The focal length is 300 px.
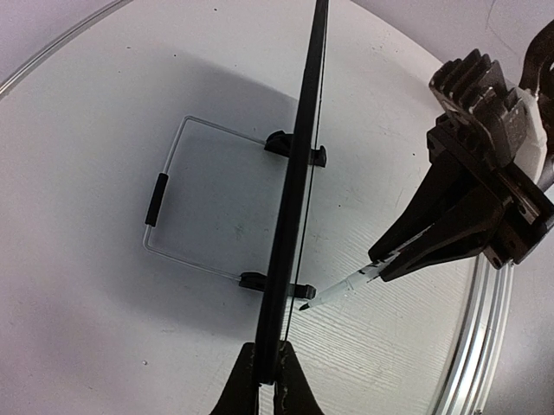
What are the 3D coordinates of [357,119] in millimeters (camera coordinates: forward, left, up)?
(399, -126, 118)

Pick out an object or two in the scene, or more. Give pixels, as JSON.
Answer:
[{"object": "wire stand", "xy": [157, 200]}]

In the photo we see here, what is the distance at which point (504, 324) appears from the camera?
32.5 cm

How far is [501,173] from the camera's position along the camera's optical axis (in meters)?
0.132

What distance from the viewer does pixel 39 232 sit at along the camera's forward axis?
238mm

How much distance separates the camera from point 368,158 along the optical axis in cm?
37.6

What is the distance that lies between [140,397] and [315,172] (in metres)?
0.305

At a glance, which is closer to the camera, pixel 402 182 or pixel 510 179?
pixel 510 179

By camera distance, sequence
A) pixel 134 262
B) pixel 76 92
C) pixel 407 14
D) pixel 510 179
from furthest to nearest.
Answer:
pixel 407 14
pixel 76 92
pixel 134 262
pixel 510 179

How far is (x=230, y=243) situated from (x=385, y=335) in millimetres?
201

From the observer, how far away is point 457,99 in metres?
0.085

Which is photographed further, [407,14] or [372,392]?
[407,14]

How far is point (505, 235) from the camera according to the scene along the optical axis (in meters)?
0.140

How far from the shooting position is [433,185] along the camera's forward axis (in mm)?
158

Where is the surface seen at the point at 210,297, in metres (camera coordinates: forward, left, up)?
(0.264, 0.055, -0.090)

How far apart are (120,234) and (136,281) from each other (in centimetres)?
4.9

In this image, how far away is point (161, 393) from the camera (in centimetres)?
21.8

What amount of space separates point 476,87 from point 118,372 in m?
0.317
